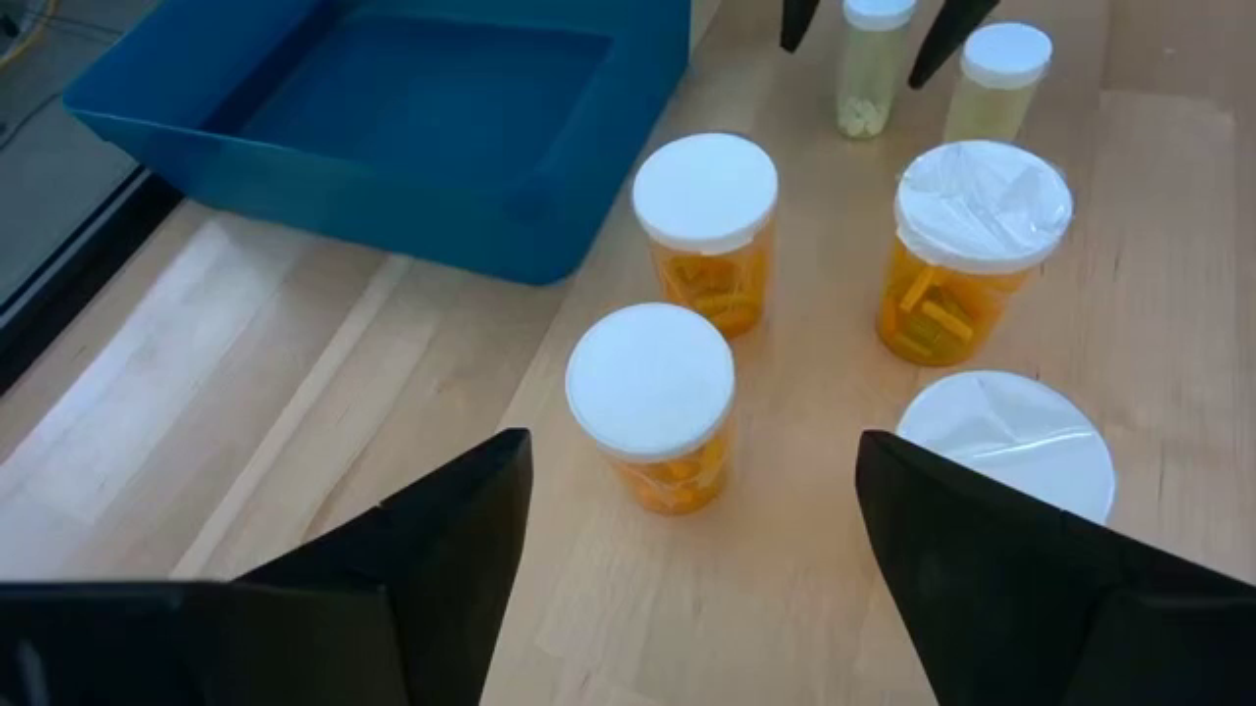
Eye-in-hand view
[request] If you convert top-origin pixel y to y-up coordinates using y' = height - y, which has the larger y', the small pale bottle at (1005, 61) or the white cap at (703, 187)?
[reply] the small pale bottle
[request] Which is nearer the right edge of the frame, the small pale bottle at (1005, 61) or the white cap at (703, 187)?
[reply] the small pale bottle
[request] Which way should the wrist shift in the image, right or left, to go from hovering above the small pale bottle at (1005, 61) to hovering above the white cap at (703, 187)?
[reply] left
